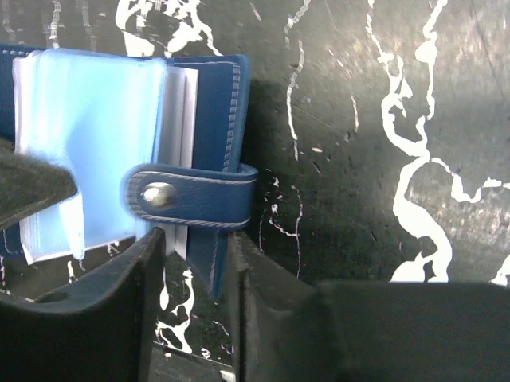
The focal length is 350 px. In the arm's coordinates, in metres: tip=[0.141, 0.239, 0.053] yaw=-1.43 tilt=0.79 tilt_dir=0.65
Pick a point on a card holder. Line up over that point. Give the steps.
Card holder: at (208, 206)
Where the gripper would land: (194, 235)
Offset right in the picture ≈ 0.016 m
Offset up in the picture ≈ 0.018 m
Picture right, in the arm's axes = (cos(yaw), sin(yaw)) = (cos(-1.43), sin(-1.43)) = (0.140, -0.990)
Picture up, in the arm's axes = (-sin(yaw), cos(yaw)) = (0.990, 0.140)
Move = offset right × picture right + offset up × picture up = 0.016 × (0.140, -0.990) + 0.018 × (0.990, 0.140) = (0.020, -0.013) m
Goal = tip + move = (0.141, 0.239) + (0.020, -0.013) = (0.161, 0.226) m
Distance to move = √(0.020² + (-0.013)²) = 0.024 m
Lined up before the move (within 0.02 m)? 0.024 ≥ 0.02, so no
